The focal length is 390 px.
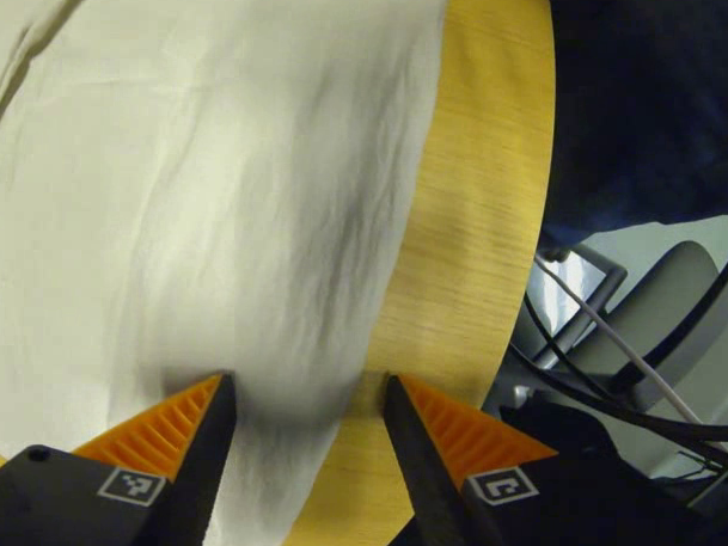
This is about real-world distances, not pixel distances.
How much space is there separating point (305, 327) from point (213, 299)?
3.7 centimetres

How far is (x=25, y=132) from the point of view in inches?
4.69

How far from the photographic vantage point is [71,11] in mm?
114

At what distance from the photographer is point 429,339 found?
5.83 inches

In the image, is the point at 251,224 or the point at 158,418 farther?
the point at 251,224

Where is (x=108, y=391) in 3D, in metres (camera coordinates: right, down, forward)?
(-0.110, 0.064, 0.135)

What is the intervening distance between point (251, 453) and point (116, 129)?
0.169 m

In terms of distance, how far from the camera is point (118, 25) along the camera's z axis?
0.121 meters

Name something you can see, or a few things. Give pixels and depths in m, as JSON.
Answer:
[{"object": "trousers", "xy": [167, 149], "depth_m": 0.130}]

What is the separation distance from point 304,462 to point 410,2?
0.240 metres

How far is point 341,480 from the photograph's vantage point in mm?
151

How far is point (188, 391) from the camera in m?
0.119

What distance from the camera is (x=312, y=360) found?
0.464 ft

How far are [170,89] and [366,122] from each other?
0.281 feet

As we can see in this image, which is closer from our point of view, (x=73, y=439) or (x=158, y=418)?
(x=158, y=418)

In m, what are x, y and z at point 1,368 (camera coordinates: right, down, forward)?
(-0.184, 0.067, 0.127)

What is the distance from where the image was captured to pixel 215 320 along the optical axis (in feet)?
0.452
